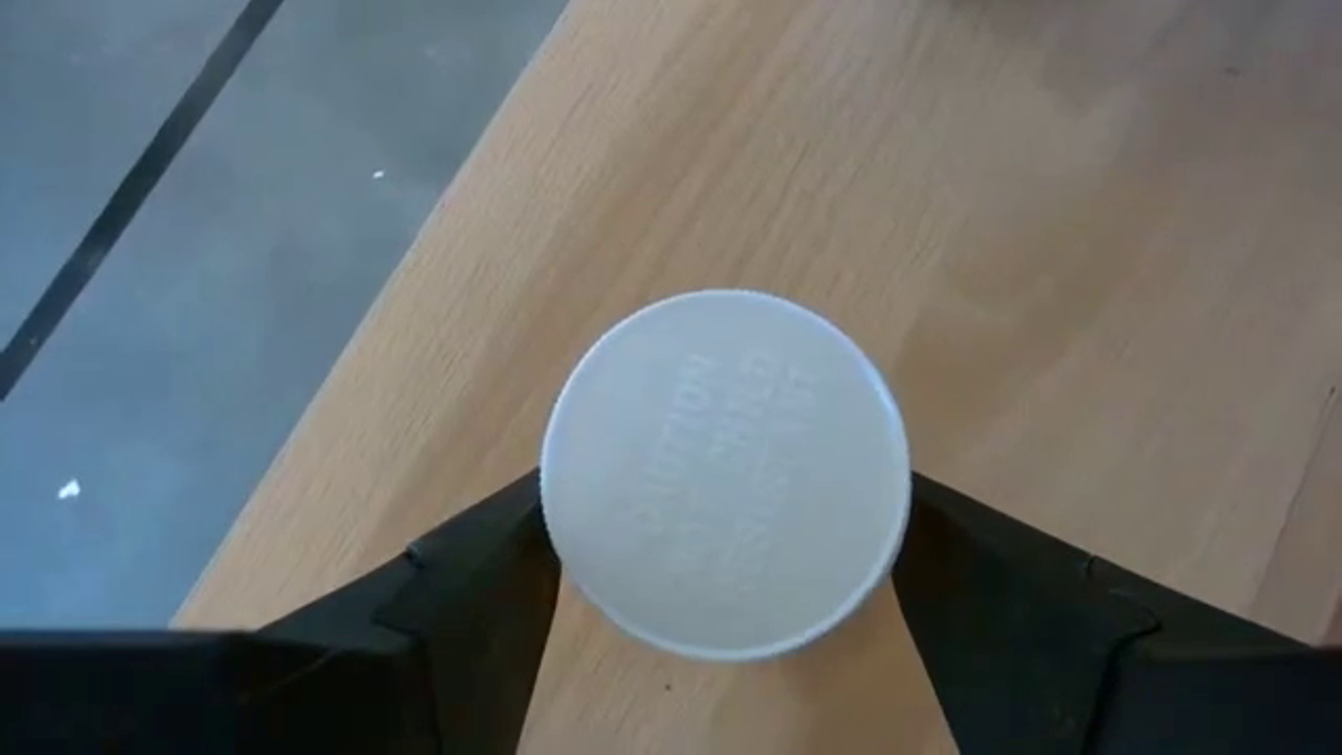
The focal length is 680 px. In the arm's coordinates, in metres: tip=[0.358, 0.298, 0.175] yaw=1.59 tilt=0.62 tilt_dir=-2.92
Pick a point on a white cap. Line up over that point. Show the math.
White cap: at (724, 451)
Where the gripper would land: (738, 501)
Offset right in the picture ≈ 0.000 m
Offset up in the picture ≈ 0.003 m
Picture right, in the arm's axes = (cos(yaw), sin(yaw)) = (cos(1.59), sin(1.59)) = (-0.019, 1.000)
Picture up, in the arm's axes = (-sin(yaw), cos(yaw)) = (-1.000, -0.019)
Move = offset right × picture right + offset up × picture up = 0.000 × (-0.019, 1.000) + 0.003 × (-1.000, -0.019) = (-0.003, 0.000) m
New position = tip + move = (0.358, 0.298) + (-0.003, 0.000) = (0.355, 0.298) m
Distance to move = √((-0.003)² + 0.000²) = 0.003 m
Lined up before moving (within 0.02 m)? 0.003 < 0.02, so yes
